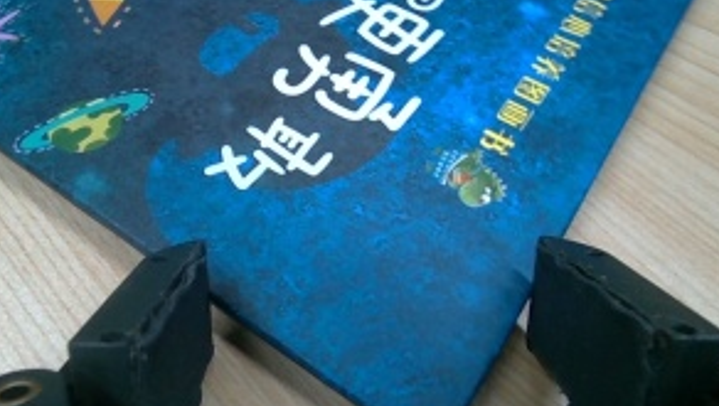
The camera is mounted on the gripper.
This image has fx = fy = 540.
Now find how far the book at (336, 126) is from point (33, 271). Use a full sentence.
The real-world distance between point (33, 271) and the book at (336, 126) is approximately 2.8 in.
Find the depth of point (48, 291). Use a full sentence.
From where the picture was taken, point (48, 291) is about 4.2 in away.
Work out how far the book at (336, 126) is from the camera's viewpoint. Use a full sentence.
The scene depth at the book at (336, 126) is 4.6 in.
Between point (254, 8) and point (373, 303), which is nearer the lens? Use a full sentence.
Comparing point (373, 303) with point (254, 8), the nearer to the camera is point (373, 303).
